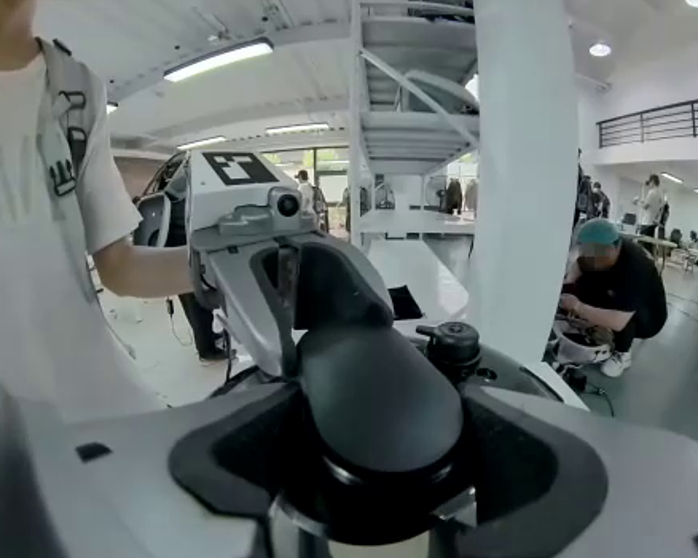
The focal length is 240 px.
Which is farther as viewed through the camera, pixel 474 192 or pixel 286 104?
pixel 474 192

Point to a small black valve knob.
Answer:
[450,341]

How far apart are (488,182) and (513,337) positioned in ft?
1.689

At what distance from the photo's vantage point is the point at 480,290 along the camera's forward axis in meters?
0.727

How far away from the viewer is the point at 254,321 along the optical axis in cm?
12.0

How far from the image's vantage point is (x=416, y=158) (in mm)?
1612

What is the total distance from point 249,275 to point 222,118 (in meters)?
5.459

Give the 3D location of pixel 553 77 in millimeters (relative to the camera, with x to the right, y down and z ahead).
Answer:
(560, -581, 409)

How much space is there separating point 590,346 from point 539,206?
104.6cm

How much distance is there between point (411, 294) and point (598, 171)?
6153 millimetres

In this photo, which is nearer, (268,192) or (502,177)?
(268,192)

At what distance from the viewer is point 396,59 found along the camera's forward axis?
947 millimetres

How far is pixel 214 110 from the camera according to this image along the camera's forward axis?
12.015 ft

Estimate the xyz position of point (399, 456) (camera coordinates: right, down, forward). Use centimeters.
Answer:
(1.4, 5.7, 6.5)

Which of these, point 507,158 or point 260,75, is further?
point 260,75

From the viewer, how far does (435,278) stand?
4.865 ft

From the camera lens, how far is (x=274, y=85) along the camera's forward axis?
9.834 feet

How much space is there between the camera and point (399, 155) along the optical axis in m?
1.519
